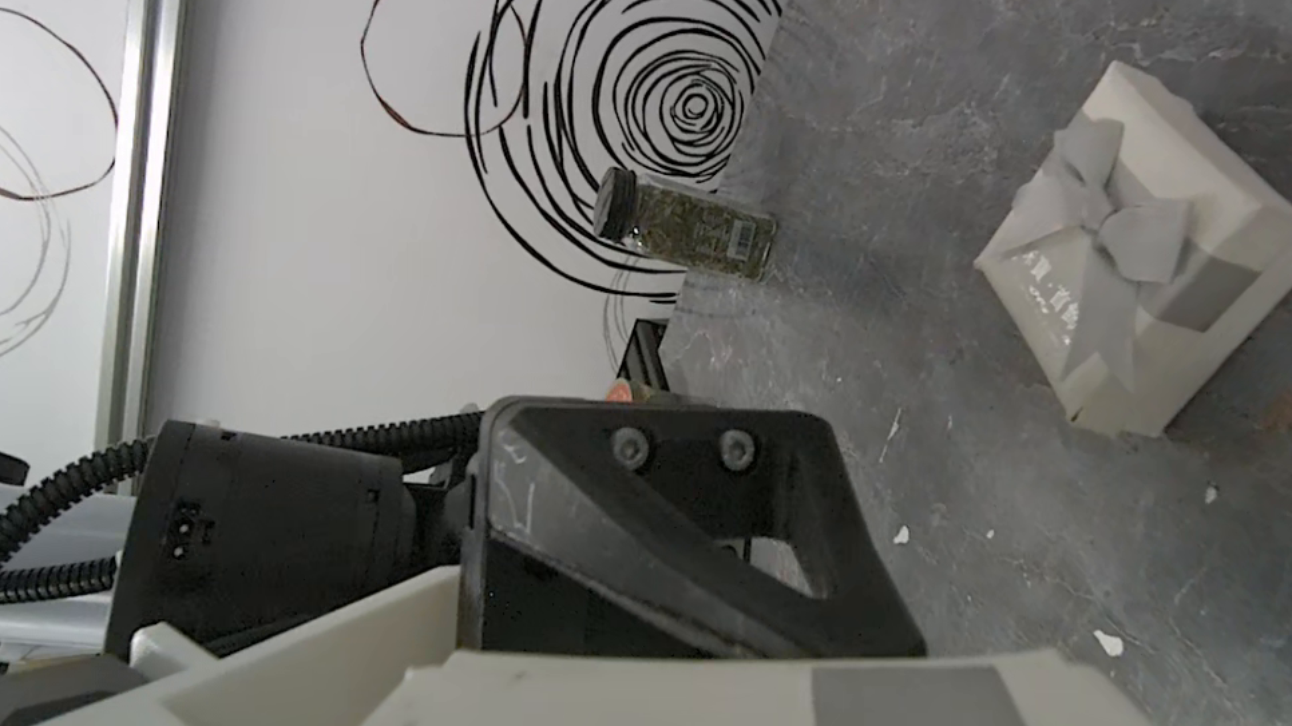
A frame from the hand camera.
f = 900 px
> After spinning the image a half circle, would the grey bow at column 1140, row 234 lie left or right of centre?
left
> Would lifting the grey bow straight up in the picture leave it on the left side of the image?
no
